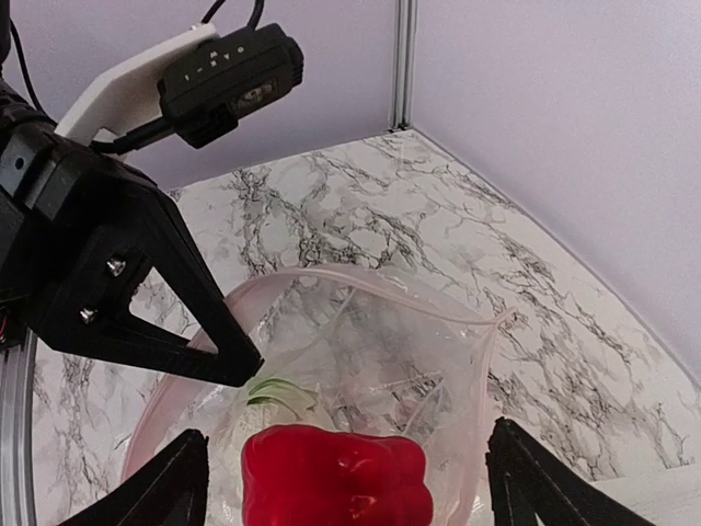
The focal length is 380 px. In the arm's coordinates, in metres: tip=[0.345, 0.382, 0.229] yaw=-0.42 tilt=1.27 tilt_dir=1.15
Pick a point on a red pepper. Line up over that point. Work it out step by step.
Red pepper: at (310, 476)
Going straight down, the gripper lands at: (344, 481)
Offset right in the picture ≈ -0.012 m
Offset up in the picture ≈ 0.001 m
Picture right, in the arm's axes = (cos(yaw), sin(yaw)) = (cos(-0.42), sin(-0.42)) = (0.913, -0.408)
Picture up, in the arm's axes = (-sin(yaw), cos(yaw)) = (0.408, 0.913)
Move = offset right × picture right + offset up × picture up = -0.012 × (0.913, -0.408) + 0.001 × (0.408, 0.913) = (-0.011, 0.006) m
New position = tip + move = (0.345, 0.382) + (-0.011, 0.006) = (0.334, 0.388) m
Length of the move = √((-0.011)² + 0.006²) = 0.013 m
Lined up to begin with (within 0.02 m)? 0.013 < 0.02, so yes
